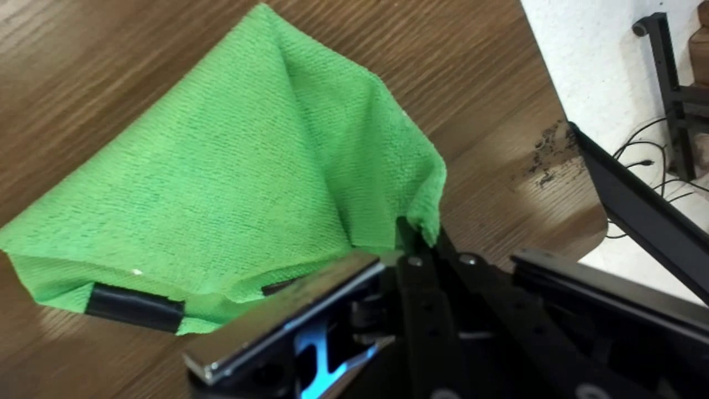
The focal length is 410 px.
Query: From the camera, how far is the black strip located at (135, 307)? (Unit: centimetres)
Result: roughly 22.7 centimetres
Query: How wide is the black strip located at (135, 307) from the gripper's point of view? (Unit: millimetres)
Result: roughly 20 millimetres
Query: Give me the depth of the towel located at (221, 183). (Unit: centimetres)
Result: roughly 21.1 centimetres
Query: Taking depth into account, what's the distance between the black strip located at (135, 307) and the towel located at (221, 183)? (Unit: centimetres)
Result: roughly 8.8 centimetres
